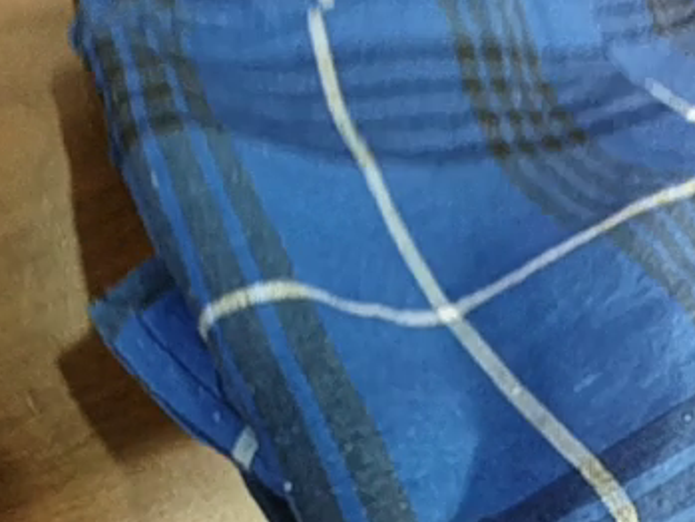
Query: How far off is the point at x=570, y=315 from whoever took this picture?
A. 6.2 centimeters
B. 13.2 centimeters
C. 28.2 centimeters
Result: B
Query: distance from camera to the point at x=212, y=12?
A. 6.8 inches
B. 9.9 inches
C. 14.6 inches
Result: A
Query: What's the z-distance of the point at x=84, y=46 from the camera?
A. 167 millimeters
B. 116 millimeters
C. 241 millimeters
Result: A
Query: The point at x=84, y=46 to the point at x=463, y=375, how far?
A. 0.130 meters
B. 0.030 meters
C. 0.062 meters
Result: A
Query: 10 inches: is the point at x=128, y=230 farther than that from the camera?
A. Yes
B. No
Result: B
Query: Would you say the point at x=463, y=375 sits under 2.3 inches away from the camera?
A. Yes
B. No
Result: B
